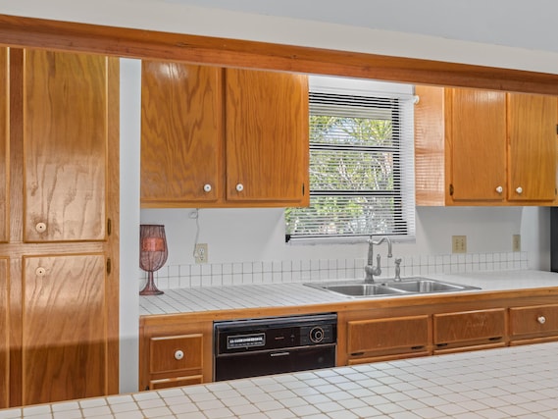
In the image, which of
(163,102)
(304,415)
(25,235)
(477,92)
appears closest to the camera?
(304,415)

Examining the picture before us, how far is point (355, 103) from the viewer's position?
360 centimetres

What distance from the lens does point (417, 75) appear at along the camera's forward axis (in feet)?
3.03

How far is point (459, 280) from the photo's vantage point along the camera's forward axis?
3473mm

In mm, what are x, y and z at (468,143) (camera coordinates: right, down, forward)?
(1123, -390, 3429)

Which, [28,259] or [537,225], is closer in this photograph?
[28,259]

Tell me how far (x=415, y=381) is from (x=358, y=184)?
2.28 metres

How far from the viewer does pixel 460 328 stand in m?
3.00

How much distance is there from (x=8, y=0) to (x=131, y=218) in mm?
1865

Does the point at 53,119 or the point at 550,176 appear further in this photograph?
the point at 550,176

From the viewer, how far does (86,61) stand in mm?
2402

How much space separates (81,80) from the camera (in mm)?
2394

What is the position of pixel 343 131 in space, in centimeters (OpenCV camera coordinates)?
(40, -48, 359)

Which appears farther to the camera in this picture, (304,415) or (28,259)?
(28,259)

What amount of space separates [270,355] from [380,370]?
1.11 meters

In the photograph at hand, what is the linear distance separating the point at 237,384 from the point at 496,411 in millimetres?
598

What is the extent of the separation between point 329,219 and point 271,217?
41cm

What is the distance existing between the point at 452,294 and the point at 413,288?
19.7 inches

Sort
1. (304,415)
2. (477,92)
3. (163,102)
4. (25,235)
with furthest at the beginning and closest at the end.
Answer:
1. (477,92)
2. (163,102)
3. (25,235)
4. (304,415)

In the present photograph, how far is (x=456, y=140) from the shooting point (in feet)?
11.1

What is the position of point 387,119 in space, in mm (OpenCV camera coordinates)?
(697, -577, 3695)

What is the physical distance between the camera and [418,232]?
12.2 ft

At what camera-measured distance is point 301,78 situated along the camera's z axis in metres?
3.02
